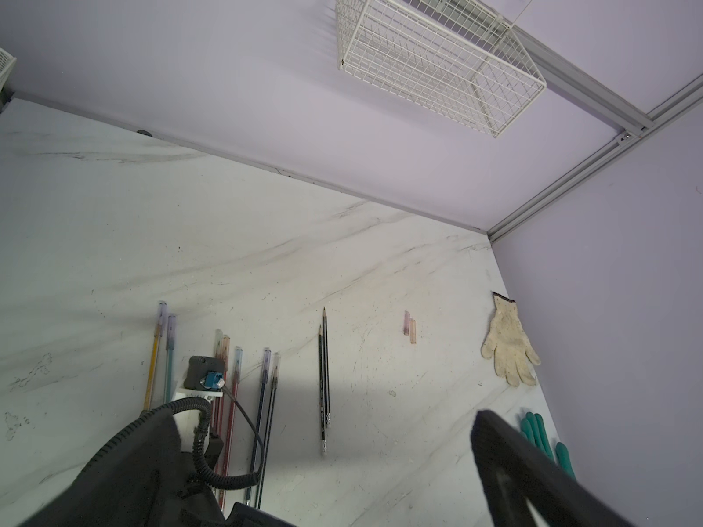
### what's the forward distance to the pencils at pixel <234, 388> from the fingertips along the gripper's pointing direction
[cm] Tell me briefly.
24.3 cm more.

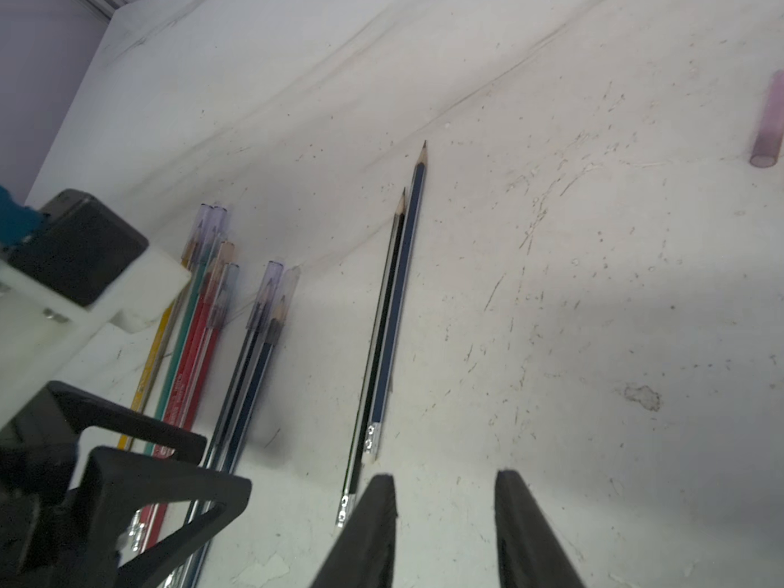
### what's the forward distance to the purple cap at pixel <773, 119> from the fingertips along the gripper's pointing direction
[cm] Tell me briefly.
13.2 cm more.

